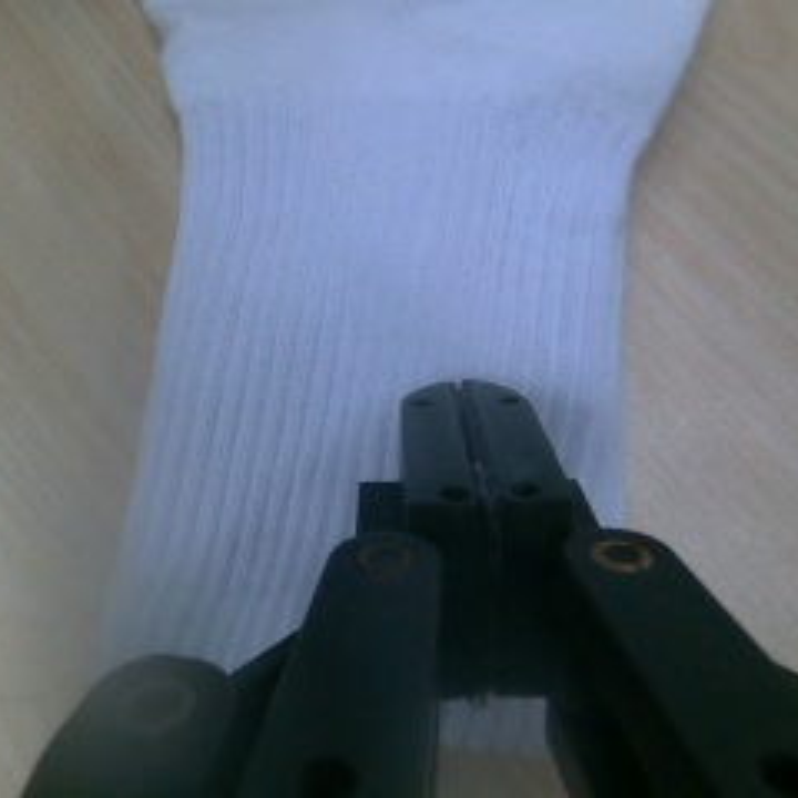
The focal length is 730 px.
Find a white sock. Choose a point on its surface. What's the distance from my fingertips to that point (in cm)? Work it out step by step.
Where the fingertips would meet: pixel (451, 440), depth ≈ 11.2 cm
White sock: pixel (417, 134), depth ≈ 11.6 cm
Ahead = object depth - fingertip depth = 11.6 - 11.2 = 0.4 cm
Right of the fingertips ≈ -0.5 cm
Down from the fingertips ≈ -4.9 cm
Distance = √(ahead² + right² + down²) = √(0.4² + (-0.5)² + (-4.9)²) = 4.9 cm
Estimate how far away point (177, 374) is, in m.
0.121
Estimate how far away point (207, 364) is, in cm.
11.3
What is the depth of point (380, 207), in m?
0.112
